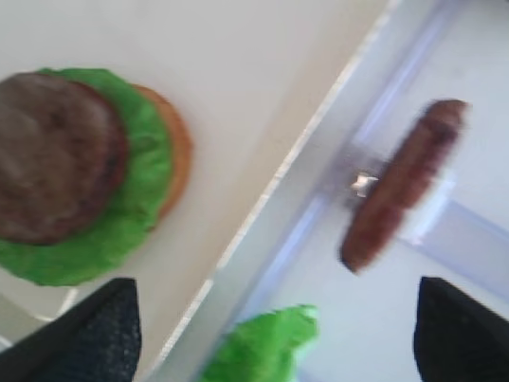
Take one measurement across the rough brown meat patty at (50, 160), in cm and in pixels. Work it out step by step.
Real size ≈ 8.5 cm
Endpoints: (50, 76), (50, 243)
Size in pixels = 243 - 76 = 167 px
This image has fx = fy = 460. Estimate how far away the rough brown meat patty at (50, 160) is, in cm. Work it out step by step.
Distance from the camera = focal length × real size / size in pixels = 460 × 8.5 / 167 = 23.4 cm
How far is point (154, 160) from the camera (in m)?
0.249
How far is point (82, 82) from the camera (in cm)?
24.8
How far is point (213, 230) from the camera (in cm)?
26.7
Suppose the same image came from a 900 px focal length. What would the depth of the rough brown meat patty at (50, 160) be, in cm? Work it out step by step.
Distance from the camera = focal length × real size / size in pixels = 900 × 8.5 / 167 = 45.8 cm
